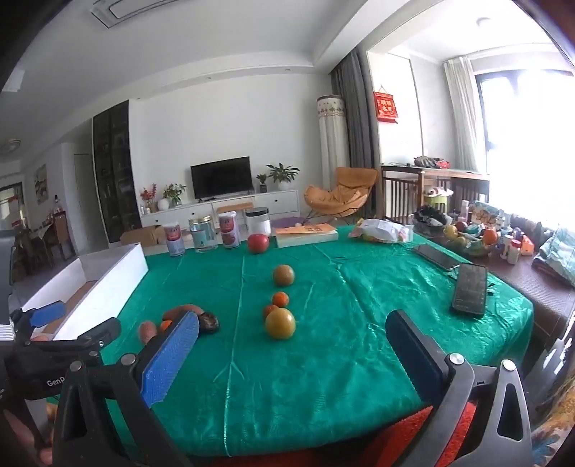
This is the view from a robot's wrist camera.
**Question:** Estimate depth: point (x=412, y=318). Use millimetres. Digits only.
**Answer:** 339

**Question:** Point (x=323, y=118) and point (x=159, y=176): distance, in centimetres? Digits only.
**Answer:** 252

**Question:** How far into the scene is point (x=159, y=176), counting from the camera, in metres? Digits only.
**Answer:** 2.75

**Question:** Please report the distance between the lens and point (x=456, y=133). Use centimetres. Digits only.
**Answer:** 235

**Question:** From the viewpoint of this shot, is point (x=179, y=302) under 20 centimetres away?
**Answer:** no

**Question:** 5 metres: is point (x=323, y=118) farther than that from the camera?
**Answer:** no

